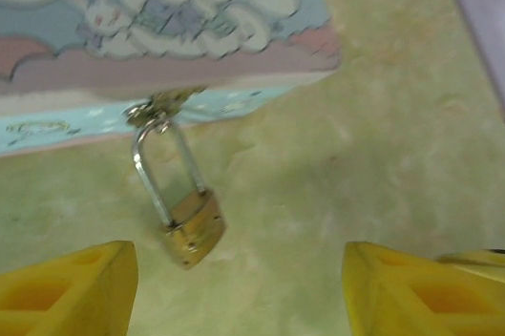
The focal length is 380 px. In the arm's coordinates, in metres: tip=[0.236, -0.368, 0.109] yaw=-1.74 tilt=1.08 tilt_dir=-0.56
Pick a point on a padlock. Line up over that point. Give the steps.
Padlock: pixel (191, 227)
Spot straight below the gripper: (118, 260)
Gap right in the image ≈ 0.024 m
Gap up in the image ≈ 0.014 m
Image right, in the arm's axes = (cos(yaw), sin(yaw)) = (cos(-1.74), sin(-1.74)) = (-0.168, -0.986)
Image up, in the arm's axes = (-sin(yaw), cos(yaw)) = (0.986, -0.168)
Move = gap right × image right + gap up × image up = 0.024 × (-0.168, -0.986) + 0.014 × (0.986, -0.168) = (0.010, -0.026) m
Goal = tip + move = (0.236, -0.368) + (0.010, -0.026) = (0.246, -0.394) m
Distance to move = √(0.010² + (-0.026)²) = 0.028 m
Lined up before moving (within 0.02 m)? 0.028 ≥ 0.02, so no
